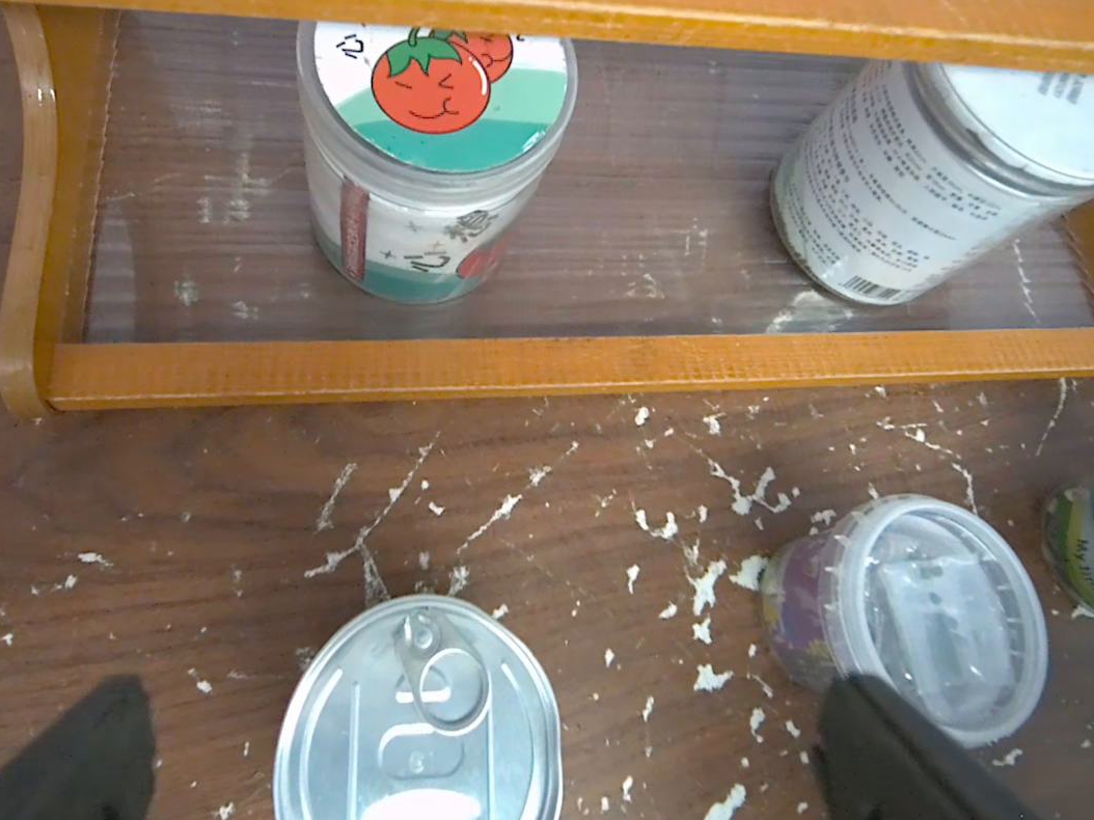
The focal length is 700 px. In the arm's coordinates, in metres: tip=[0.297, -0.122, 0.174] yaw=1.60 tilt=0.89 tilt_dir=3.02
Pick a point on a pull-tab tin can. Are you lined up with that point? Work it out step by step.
Pull-tab tin can: pixel (418, 745)
Going straight down, the gripper lands at: (406, 675)
Gap right in the image ≈ 0.005 m
Gap up in the image ≈ -0.016 m
Image right, in the arm's axes = (cos(yaw), sin(yaw)) = (cos(1.60), sin(1.60)) = (-0.029, 1.000)
Image up, in the arm's axes = (-sin(yaw), cos(yaw)) = (-1.000, -0.029)
Move = gap right * image right + gap up * image up = 0.005 * (-0.029, 1.000) + (-0.016) * (-1.000, -0.029) = (0.016, 0.005) m
Target = tip + move = (0.297, -0.122) + (0.016, 0.005) = (0.313, -0.117) m
Distance to move = sqrt(0.016^2 + 0.005^2) = 0.017 m
Lined up (within 0.02 m)? 0.017 < 0.02, so yes
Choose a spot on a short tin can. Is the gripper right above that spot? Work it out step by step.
Short tin can: pixel (937, 157)
Going straight down, the gripper lands at: (406, 675)
Gap right in the image ≈ 0.168 m
Gap up in the image ≈ 0.146 m
Image right, in the arm's axes = (cos(yaw), sin(yaw)) = (cos(1.60), sin(1.60)) = (-0.029, 1.000)
Image up, in the arm's axes = (-sin(yaw), cos(yaw)) = (-1.000, -0.029)
Move = gap right * image right + gap up * image up = 0.168 * (-0.029, 1.000) + 0.146 * (-1.000, -0.029) = (-0.151, 0.164) m
Target = tip + move = (0.297, -0.122) + (-0.151, 0.164) = (0.146, 0.042) m
Distance to move = sqrt((-0.151)^2 + 0.164^2) = 0.223 m
Lined up (within 0.02 m)? 0.223 >= 0.02, so no
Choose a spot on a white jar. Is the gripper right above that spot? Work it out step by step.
White jar: pixel (439, 113)
Going straight down, the gripper lands at: (406, 675)
Gap right in the image ≈ 0.000 m
Gap up in the image ≈ 0.137 m
Image right, in the arm's axes = (cos(yaw), sin(yaw)) = (cos(1.60), sin(1.60)) = (-0.029, 1.000)
Image up, in the arm's axes = (-sin(yaw), cos(yaw)) = (-1.000, -0.029)
Move = gap right * image right + gap up * image up = 0.000 * (-0.029, 1.000) + 0.137 * (-1.000, -0.029) = (-0.137, -0.004) m
Target = tip + move = (0.297, -0.122) + (-0.137, -0.004) = (0.160, -0.126) m
Distance to move = sqrt((-0.137)^2 + (-0.004)^2) = 0.137 m
Lined up (within 0.02 m)? 0.137 >= 0.02, so no
